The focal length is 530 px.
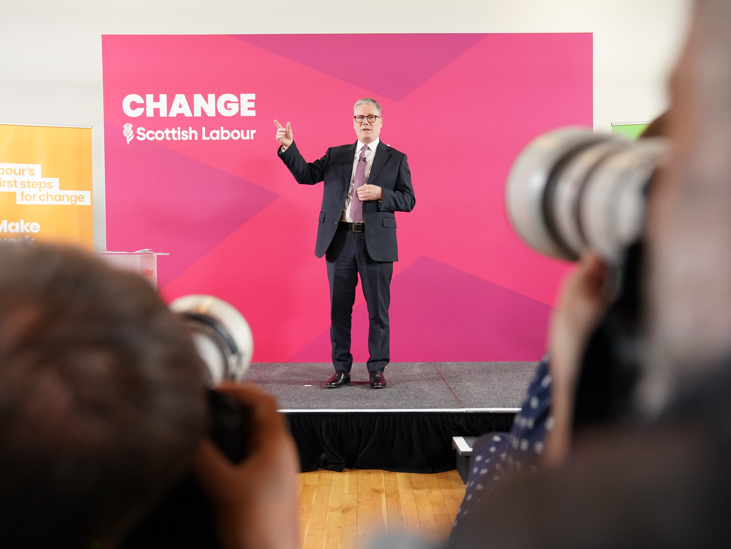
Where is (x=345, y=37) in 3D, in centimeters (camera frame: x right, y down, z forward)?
(-14, -162, 363)

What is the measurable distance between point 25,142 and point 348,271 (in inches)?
85.3

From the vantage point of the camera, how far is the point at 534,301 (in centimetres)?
373

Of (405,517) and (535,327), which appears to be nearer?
(405,517)

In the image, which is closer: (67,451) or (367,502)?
(67,451)

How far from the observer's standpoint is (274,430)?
0.32m

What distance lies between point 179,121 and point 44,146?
84 cm

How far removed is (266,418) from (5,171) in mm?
3685

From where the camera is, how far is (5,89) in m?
3.70

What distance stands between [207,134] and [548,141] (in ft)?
11.8

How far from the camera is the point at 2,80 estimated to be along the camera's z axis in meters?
3.70

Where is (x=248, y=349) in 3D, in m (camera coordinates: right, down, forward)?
(-0.09, 0.05, 0.39)

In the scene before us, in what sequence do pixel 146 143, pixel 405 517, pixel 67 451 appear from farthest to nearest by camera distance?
1. pixel 146 143
2. pixel 405 517
3. pixel 67 451

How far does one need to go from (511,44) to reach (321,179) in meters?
1.65

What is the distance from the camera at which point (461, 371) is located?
3.38 metres

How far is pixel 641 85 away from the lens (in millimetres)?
3846

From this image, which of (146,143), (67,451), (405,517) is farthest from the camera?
(146,143)

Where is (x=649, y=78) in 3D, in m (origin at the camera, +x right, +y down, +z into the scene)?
(2.04, -1.41, 3.84)

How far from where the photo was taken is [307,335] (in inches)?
146

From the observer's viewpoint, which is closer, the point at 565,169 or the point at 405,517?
the point at 565,169

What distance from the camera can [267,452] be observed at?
0.31m

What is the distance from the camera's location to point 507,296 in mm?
3725

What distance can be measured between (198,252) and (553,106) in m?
2.64
